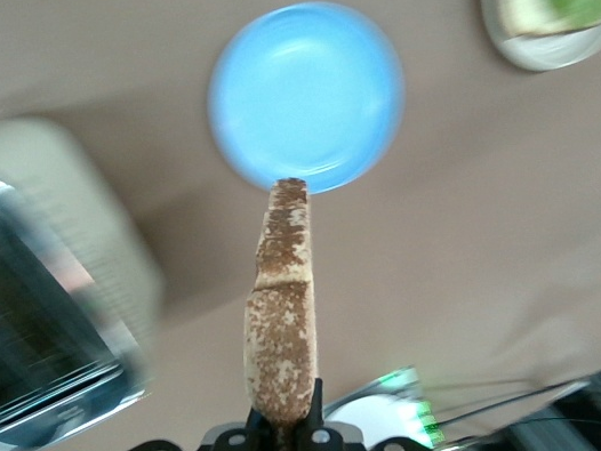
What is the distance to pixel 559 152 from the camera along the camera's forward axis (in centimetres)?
60.4

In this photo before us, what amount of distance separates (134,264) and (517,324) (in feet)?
1.964

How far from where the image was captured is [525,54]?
0.522m

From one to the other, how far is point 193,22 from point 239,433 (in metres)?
0.427

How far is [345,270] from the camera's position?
0.597 m

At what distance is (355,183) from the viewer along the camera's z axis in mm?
552

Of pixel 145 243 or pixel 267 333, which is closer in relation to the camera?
pixel 267 333

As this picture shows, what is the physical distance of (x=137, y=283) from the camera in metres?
0.448

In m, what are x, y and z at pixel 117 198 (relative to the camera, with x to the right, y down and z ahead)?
(-0.201, -0.030, 0.494)

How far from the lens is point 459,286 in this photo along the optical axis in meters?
0.654

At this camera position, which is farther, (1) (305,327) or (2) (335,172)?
(2) (335,172)

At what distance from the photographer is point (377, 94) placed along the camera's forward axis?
1.643ft

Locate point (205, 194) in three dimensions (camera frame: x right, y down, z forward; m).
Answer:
(-0.109, -0.035, 0.515)

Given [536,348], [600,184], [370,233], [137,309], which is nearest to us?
[137,309]

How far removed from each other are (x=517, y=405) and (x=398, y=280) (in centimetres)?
40.8

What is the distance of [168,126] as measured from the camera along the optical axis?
0.479 m

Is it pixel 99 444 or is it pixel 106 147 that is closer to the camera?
pixel 106 147

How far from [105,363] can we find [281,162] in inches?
10.75

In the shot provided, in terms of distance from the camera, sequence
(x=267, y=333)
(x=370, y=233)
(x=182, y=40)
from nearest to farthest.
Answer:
(x=267, y=333), (x=182, y=40), (x=370, y=233)

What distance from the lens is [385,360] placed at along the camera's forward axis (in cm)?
67.6

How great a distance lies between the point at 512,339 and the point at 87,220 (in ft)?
2.184

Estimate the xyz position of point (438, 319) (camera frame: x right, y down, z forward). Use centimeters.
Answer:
(21.2, 14.4, 66.9)

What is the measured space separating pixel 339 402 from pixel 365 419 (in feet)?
0.158
